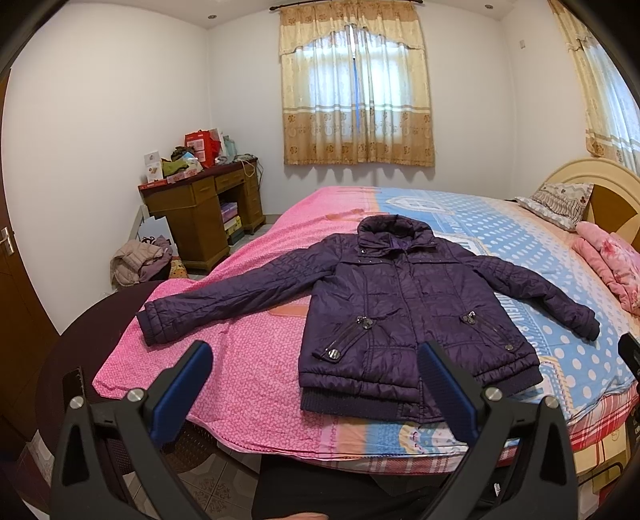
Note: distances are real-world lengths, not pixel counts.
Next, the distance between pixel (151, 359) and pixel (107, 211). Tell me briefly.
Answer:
The estimated distance from pixel (107, 211) to pixel (151, 359) is 159.4 centimeters.
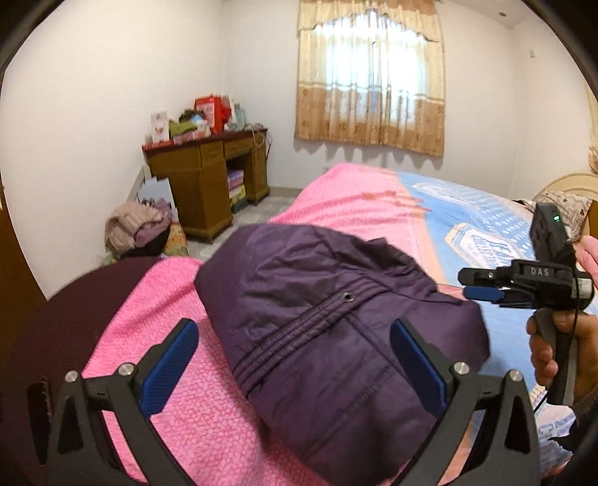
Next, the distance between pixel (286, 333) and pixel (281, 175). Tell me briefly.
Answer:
The estimated distance from pixel (281, 175) to pixel (286, 333) is 237.1 centimeters.
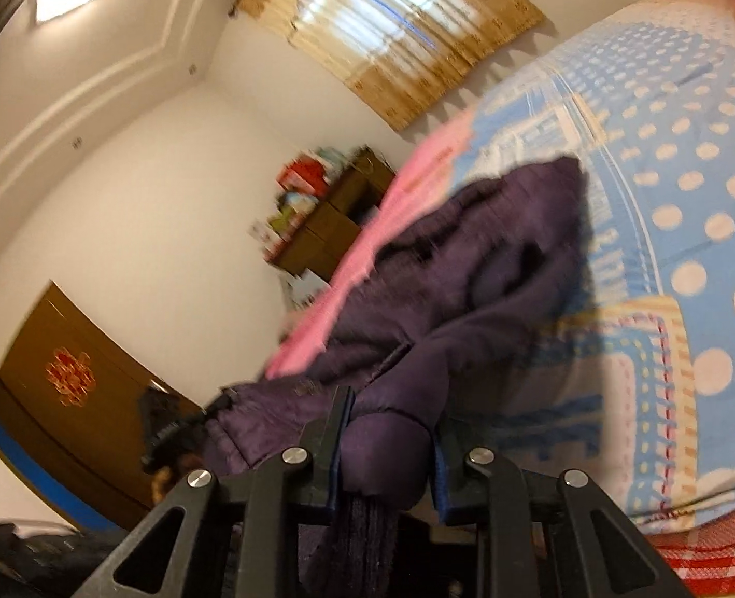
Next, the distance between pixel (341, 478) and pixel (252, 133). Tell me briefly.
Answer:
The estimated distance from pixel (252, 133) to pixel (341, 478) is 311.1 centimeters.
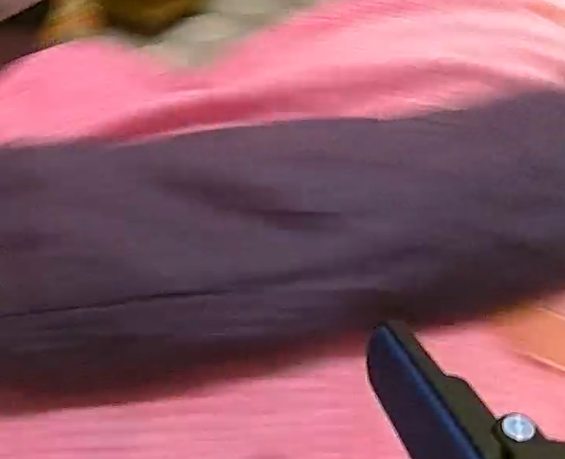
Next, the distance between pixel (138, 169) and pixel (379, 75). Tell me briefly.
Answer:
The estimated distance from pixel (379, 75) to pixel (138, 169) is 20.8 centimeters.
